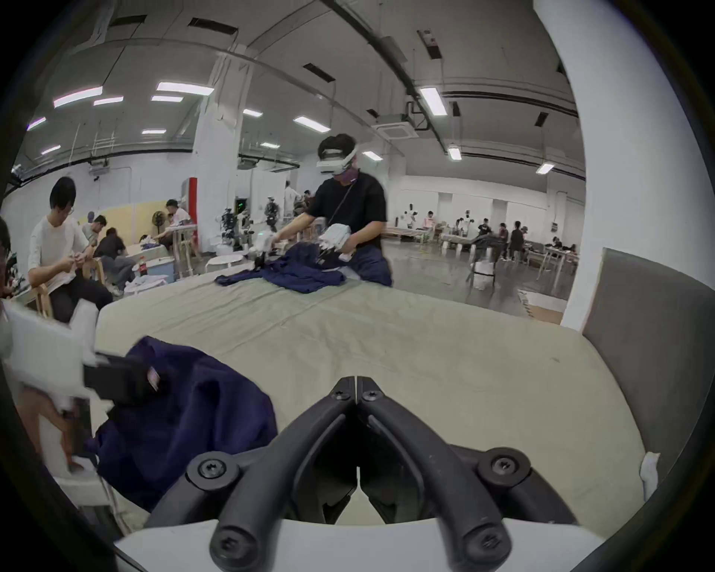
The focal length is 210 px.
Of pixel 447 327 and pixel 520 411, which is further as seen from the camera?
pixel 447 327

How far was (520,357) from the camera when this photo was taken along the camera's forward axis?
462 millimetres

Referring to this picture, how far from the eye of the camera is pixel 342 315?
2.244 feet

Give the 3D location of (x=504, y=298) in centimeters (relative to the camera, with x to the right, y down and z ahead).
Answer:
(196.8, 15.4, 239.4)

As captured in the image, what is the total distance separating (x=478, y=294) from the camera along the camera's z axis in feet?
8.183

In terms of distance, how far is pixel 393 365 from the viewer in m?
0.458

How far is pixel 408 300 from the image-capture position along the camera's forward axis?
845 mm

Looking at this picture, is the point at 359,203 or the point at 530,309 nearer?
the point at 359,203

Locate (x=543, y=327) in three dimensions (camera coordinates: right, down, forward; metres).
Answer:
(0.742, 0.162, 0.623)

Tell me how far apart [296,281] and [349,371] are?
2.045ft

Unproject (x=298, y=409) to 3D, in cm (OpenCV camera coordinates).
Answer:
(-10.4, 21.6, 32.2)

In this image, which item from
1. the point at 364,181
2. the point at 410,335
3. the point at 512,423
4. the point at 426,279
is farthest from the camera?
the point at 426,279

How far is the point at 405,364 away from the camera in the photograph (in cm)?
45.7

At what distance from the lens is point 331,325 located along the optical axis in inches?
24.20

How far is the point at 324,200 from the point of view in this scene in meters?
1.366

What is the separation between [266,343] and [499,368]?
59.5 cm

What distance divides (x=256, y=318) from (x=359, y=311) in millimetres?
346

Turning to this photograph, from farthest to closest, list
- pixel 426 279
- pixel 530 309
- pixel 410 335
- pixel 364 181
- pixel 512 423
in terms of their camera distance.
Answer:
pixel 426 279
pixel 530 309
pixel 364 181
pixel 410 335
pixel 512 423

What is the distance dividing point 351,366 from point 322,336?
0.144m

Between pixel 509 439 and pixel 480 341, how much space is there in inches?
13.44

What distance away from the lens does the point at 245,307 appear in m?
0.695

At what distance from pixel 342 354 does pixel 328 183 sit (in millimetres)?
1233

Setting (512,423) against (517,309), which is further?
(517,309)
